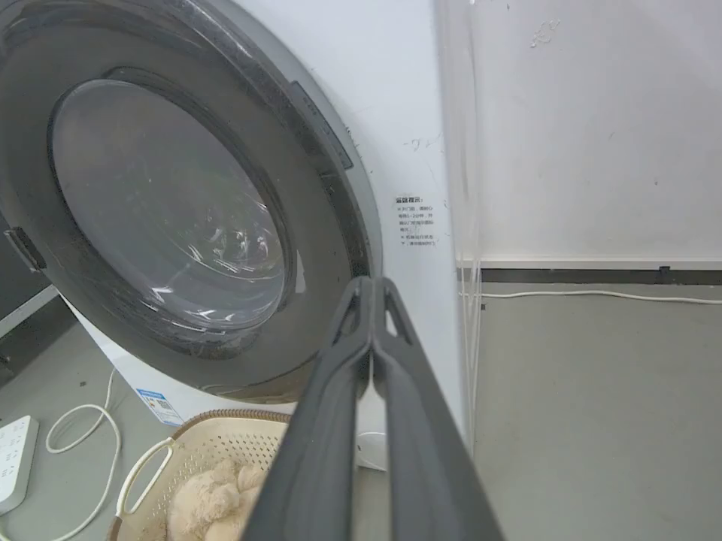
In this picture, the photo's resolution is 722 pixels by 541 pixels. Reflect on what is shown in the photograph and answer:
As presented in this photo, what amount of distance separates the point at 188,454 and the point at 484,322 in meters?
0.649

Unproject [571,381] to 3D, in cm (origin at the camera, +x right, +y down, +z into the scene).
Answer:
(39.6, 20.9, 69.1)

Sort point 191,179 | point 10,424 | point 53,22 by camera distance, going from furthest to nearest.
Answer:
point 10,424 > point 191,179 > point 53,22

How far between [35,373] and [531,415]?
131.5cm

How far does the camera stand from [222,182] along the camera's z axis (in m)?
0.396

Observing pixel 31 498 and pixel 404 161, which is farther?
pixel 31 498

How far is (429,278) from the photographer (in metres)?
0.338

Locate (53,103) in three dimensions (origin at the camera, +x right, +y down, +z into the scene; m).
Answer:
(-0.298, -0.162, 0.348)

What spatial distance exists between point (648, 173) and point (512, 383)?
1.616 feet

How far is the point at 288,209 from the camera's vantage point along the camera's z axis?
0.295 meters

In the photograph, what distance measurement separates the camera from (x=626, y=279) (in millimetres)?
844

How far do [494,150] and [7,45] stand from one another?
2.469 feet

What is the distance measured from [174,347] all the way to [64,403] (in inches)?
27.81

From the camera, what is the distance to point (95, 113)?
0.360 m

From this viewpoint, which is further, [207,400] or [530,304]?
[530,304]

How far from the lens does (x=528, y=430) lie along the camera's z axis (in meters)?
0.632

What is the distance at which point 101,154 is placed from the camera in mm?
406

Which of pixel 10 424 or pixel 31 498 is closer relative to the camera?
pixel 31 498

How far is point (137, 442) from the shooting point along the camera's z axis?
771mm

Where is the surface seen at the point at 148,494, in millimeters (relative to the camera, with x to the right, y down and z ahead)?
(-304, 321, 523)

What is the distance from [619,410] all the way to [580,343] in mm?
162

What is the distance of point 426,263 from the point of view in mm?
331

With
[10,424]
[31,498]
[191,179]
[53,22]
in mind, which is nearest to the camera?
[53,22]
